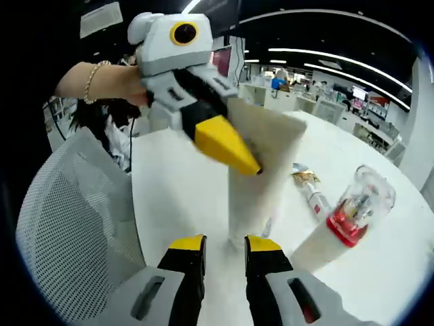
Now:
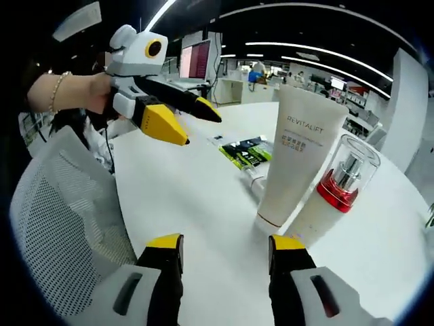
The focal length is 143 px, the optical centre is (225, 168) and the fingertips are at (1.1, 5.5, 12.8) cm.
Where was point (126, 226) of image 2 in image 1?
[137, 229]
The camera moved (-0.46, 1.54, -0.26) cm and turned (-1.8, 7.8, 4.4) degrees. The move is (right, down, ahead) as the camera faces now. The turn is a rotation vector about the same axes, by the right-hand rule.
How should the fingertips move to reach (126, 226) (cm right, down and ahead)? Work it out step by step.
Match in image 1: (137, 229)
Lens distortion: too large to triangulate
Estimated depth ≈ 17.8 cm
Right of the camera ≈ -16.4 cm
Down from the camera ≈ 9.5 cm
From the fingertips = (right, down, depth) − fingertips = (-16.4, 9.5, 17.8) − (1.1, 5.5, 12.8) = (-17.5, 4.0, 5.0) cm
Is that point where the fingertips would close? no
